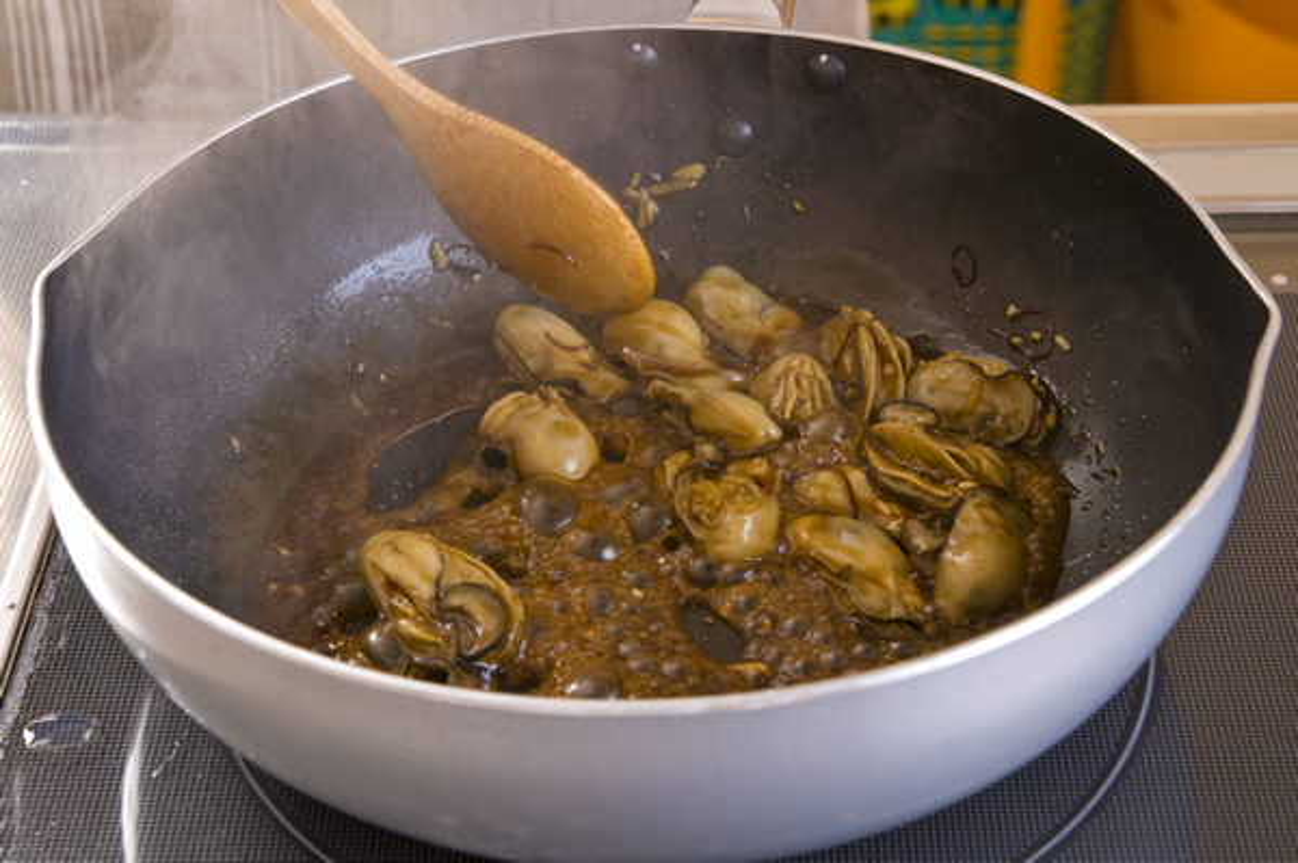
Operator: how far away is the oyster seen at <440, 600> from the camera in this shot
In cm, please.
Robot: 44.0 cm
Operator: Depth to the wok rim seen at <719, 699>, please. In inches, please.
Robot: 12.8 in
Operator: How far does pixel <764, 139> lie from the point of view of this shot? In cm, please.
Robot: 59.2 cm
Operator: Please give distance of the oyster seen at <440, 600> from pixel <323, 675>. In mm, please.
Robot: 104 mm
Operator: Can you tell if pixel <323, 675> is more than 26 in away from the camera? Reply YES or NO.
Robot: NO
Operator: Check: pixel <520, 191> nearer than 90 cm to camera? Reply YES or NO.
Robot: YES
